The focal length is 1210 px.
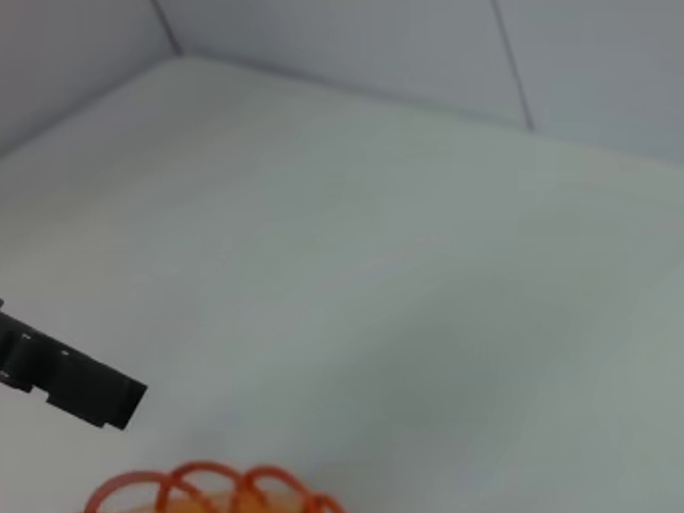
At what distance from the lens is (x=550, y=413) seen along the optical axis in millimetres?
445

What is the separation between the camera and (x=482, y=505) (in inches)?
16.46

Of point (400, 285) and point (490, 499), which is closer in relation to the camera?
point (490, 499)

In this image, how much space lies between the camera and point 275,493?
1.519ft

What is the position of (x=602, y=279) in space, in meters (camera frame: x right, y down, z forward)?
(0.109, 0.009, 0.503)

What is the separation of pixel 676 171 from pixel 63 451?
304mm

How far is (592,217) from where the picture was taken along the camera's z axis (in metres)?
0.547

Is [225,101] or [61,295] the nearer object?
[61,295]

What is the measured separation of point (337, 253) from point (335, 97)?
0.643ft

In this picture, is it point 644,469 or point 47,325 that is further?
point 47,325

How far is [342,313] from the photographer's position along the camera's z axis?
0.558m

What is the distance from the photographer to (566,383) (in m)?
0.456

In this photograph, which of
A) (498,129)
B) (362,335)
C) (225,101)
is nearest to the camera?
(362,335)

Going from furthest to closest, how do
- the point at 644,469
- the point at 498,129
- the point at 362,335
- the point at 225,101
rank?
the point at 225,101 > the point at 498,129 > the point at 362,335 > the point at 644,469

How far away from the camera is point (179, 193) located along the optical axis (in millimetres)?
738

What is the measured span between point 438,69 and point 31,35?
34.8 cm

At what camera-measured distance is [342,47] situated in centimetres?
76.0

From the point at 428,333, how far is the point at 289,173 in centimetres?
21.5

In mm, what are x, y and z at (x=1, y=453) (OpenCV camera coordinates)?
(-153, 90, 567)

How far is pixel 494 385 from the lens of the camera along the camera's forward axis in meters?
0.472

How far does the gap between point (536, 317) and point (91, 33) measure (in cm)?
53.4

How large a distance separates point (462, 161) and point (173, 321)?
0.558 feet

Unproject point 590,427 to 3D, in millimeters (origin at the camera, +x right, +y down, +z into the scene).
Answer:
(90, 62, 430)
